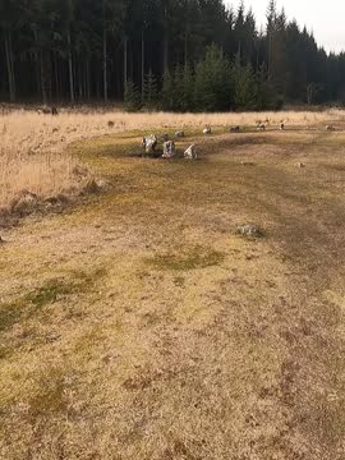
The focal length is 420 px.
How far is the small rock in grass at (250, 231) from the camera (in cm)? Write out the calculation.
Endpoints: (237, 231), (262, 231)
True size ≈ 38.8 cm
Apparent size = 262 − 237 = 25 px
Distance = focal length × true size / apparent size = 420 × 38.8 / 25 = 651.8 cm
